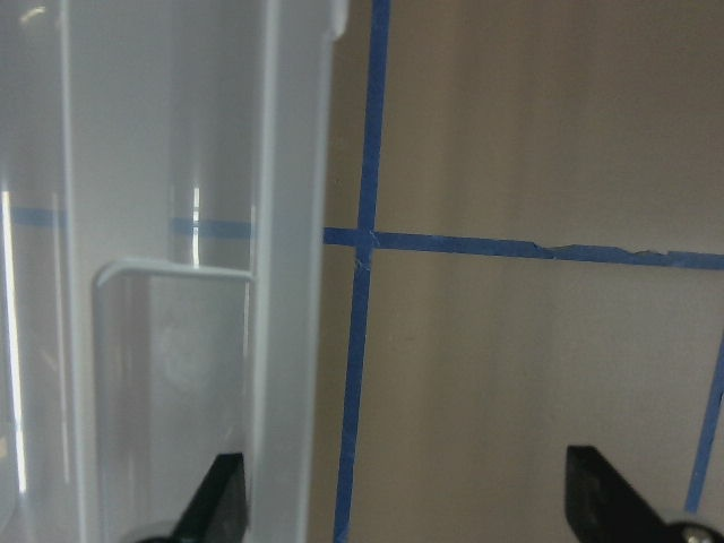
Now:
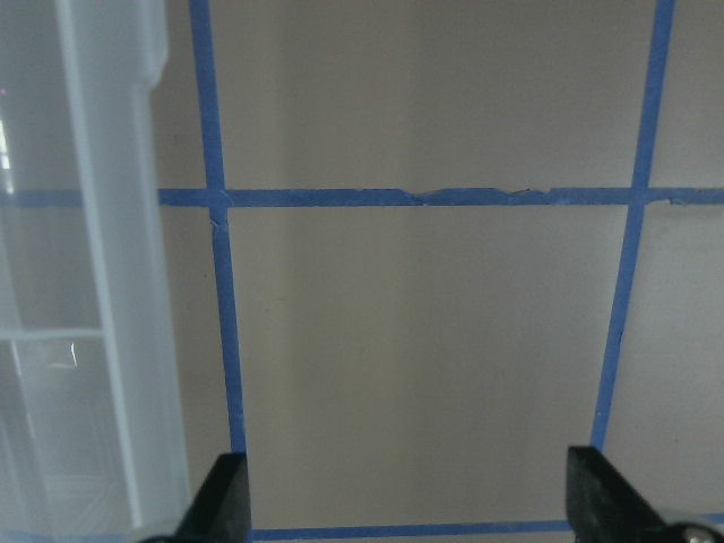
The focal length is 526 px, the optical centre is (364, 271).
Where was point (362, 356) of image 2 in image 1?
[479, 401]
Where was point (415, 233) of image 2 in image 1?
[542, 284]
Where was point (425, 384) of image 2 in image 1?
[536, 432]
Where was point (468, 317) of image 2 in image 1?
[583, 368]
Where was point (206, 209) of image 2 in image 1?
[353, 249]
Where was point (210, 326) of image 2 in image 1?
[339, 361]
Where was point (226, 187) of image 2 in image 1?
[375, 229]
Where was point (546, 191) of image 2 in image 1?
[664, 253]
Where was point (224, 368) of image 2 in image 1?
[345, 404]
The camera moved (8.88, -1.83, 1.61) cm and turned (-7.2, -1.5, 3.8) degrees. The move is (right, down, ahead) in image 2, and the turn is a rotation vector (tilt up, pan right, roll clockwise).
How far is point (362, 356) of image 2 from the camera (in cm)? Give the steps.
Same point in image 1: (479, 401)
Lens distortion: small
With the camera's turn undone = (479, 401) rotated by (7.2, 1.5, -3.8) degrees = (497, 325)
Shift in x = 497 - 362 = 135 px
Pixels from centre = 497 - 364 = 133 px
Depth = (focal length · move right - pixels from centre · move ahead) / shift = (526 · 8.88 - 133 · 1.61) / 135 = (4670.88 - 214.13) / 135 = 4456.75 / 135 = 33.0 cm
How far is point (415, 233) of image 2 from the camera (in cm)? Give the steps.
Same point in image 1: (542, 284)
Lens distortion: small
With the camera's turn undone = (542, 284) rotated by (7.2, 1.5, -3.8) degrees = (557, 205)
Shift in x = 557 - 415 = 142 px
Pixels from centre = 557 - 364 = 193 px
Depth = (focal length · move right - pixels from centre · move ahead) / shift = (526 · 8.88 - 193 · 1.61) / 142 = (4670.88 - 310.73) / 142 = 4360.15 / 142 = 30.7 cm
